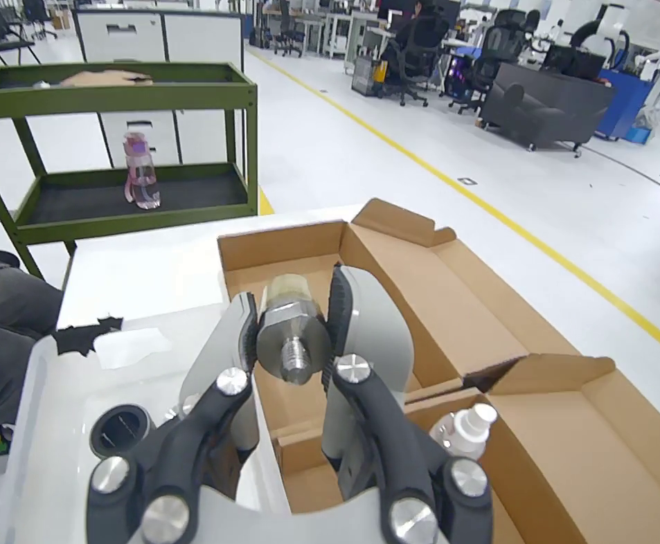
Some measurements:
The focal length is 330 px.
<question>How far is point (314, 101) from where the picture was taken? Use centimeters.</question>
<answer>Estimated at 378.1 centimeters.</answer>
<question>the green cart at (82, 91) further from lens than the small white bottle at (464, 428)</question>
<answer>yes</answer>
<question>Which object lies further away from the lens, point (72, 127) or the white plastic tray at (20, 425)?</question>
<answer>Point (72, 127) is the farther one.</answer>
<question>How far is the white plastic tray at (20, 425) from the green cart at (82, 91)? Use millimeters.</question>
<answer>About 744 millimeters.</answer>
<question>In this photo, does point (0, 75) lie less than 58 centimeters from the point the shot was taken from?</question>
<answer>no</answer>
